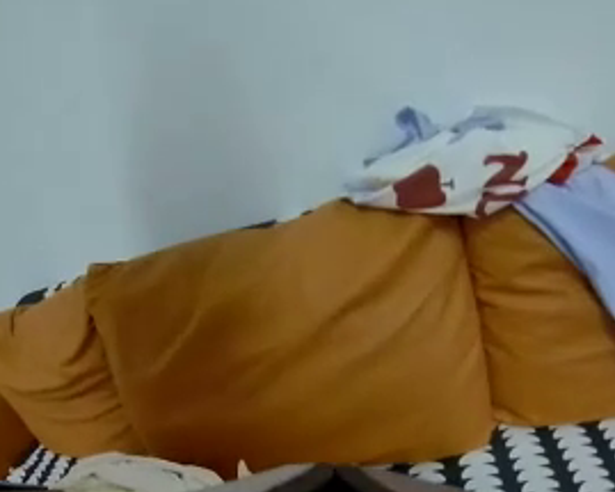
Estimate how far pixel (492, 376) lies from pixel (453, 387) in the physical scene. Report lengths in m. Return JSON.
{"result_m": 0.062}
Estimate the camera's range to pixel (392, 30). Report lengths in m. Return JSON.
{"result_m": 0.424}
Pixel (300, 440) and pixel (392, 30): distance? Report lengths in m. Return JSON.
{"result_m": 0.535}
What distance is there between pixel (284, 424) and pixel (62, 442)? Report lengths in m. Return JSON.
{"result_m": 0.492}
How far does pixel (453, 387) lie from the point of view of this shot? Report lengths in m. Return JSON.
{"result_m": 0.342}
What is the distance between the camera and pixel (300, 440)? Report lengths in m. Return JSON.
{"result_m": 0.359}
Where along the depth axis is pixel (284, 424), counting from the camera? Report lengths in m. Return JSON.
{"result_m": 0.359}
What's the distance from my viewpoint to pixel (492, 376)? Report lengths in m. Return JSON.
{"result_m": 0.359}
